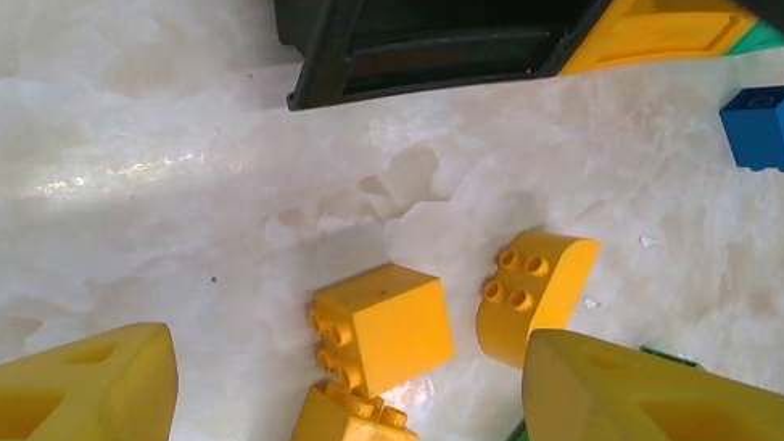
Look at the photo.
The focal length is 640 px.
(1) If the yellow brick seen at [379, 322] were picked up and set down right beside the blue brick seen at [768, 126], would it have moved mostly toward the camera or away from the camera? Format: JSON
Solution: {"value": "away from the camera"}
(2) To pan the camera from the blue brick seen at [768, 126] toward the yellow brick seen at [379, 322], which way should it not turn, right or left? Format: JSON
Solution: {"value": "right"}
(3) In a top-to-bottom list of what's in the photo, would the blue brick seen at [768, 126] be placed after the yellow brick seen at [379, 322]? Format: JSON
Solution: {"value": "no"}
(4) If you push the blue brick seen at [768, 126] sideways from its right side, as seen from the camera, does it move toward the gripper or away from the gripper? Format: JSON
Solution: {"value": "toward the gripper"}
